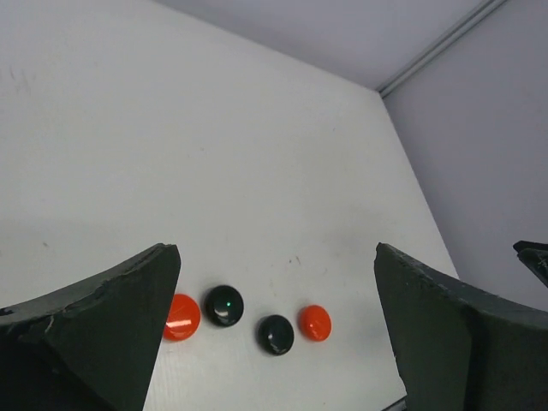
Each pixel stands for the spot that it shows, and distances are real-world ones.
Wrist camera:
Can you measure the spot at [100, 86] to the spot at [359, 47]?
62.4 cm
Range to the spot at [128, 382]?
10.2 cm
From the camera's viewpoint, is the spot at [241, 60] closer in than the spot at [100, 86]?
nope
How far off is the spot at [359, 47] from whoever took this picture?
81.4 cm
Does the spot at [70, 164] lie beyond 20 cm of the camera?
yep
